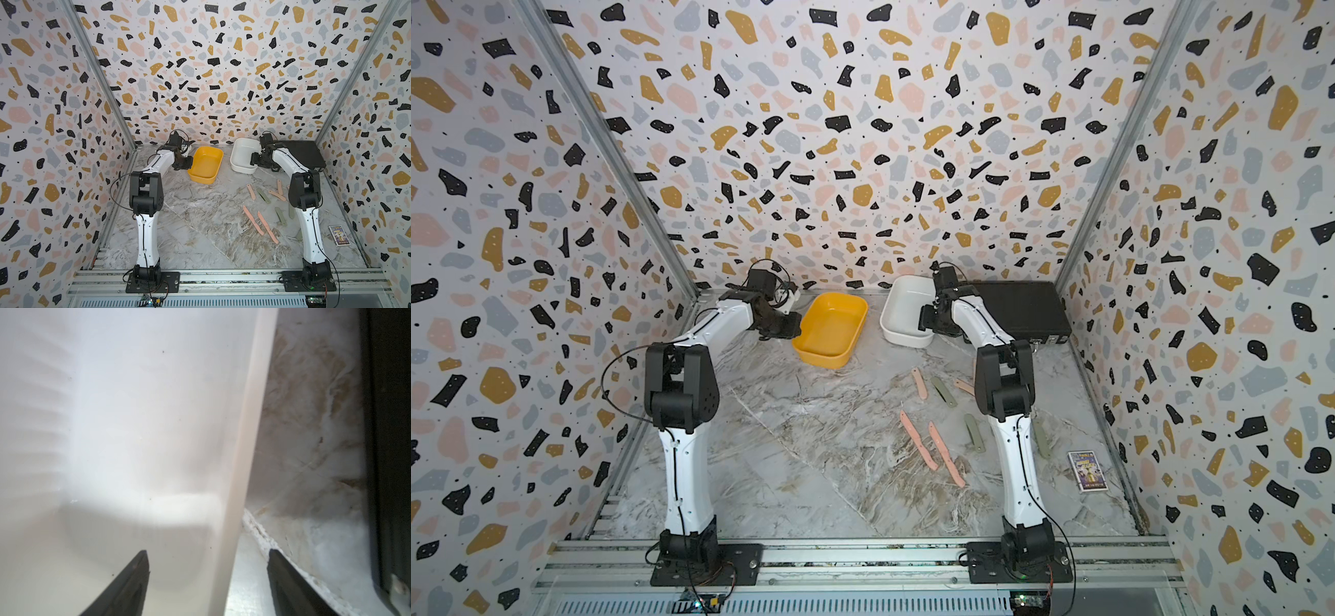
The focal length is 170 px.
For this image, determine the depth of the white box at pixel (113, 414). Answer in inches. Round it.
Answer: 5 inches
Depth of the surface at (271, 529) from the viewer? Answer in inches. Round it.
Answer: 5 inches
Find the depth of the surface at (167, 332). Answer in inches. Round it.
Answer: 5 inches
Camera-to-surface at (145, 368) range? Answer in inches. Round it.
Answer: 5 inches
If you measured straight from the surface at (271, 529) to the white box at pixel (113, 414) with a ruler, what would you get? Answer in inches. Round it.
Answer: 6 inches
How far from the camera would you say the surface at (126, 433) is? Answer in inches. Round it.
Answer: 5 inches
I'd like the distance from the camera to the surface at (236, 583). Answer in inches. Round it.
Answer: 5 inches
